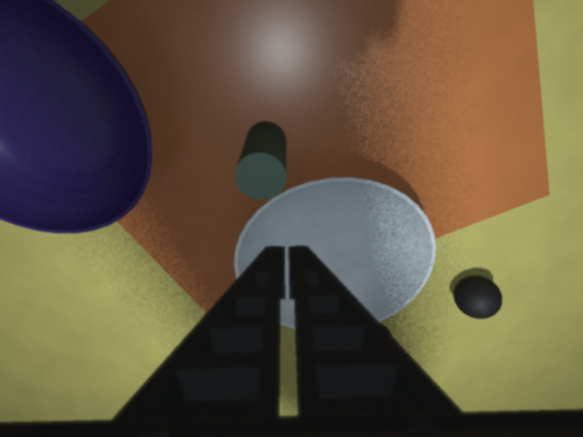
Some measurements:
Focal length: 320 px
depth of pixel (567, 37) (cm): 21.5
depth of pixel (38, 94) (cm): 22.5
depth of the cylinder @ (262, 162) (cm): 18.8
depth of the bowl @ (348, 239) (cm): 29.8
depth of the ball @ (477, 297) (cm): 30.0
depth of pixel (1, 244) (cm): 30.1
